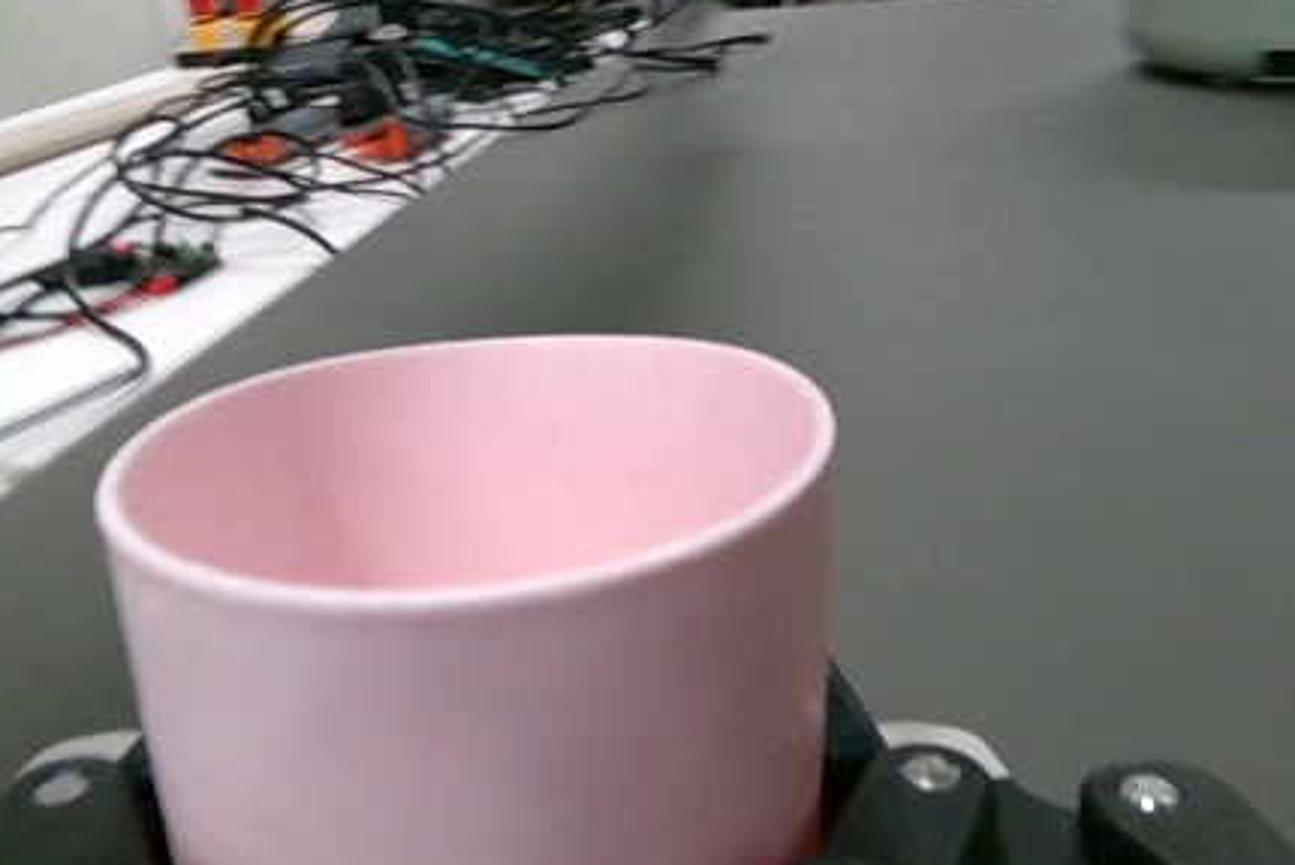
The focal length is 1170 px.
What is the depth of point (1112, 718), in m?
0.254
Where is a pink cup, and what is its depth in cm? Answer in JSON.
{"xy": [474, 607], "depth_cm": 8.2}
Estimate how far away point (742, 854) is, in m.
0.099
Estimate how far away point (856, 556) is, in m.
0.325
